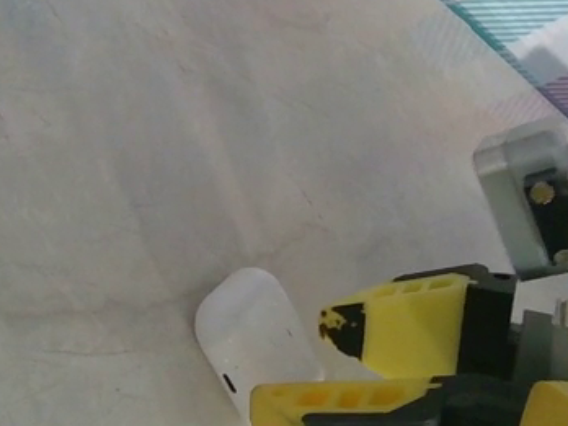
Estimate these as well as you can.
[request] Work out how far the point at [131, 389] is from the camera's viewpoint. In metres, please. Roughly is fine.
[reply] 0.22 m.
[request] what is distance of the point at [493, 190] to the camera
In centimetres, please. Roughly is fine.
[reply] 19 cm.
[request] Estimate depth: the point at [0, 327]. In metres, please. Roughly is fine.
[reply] 0.19 m.
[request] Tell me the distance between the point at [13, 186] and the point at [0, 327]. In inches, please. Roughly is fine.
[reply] 2 in.
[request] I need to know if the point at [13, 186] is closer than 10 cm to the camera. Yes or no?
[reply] No.
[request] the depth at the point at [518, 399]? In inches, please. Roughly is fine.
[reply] 7 in.
